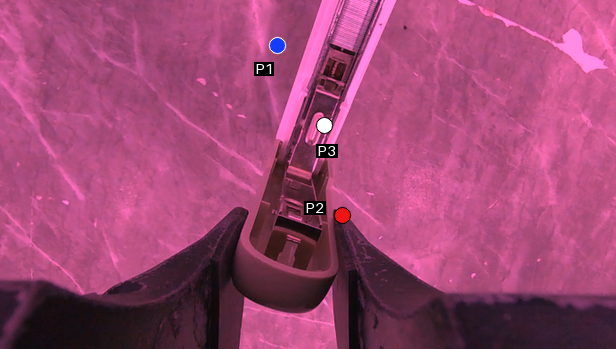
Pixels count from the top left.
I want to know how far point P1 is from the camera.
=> Approx. 22.0 cm.
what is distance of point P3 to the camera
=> Approx. 16.4 cm.
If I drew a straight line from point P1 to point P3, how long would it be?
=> Approx. 8.1 cm.
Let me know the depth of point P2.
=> Approx. 13.3 cm.
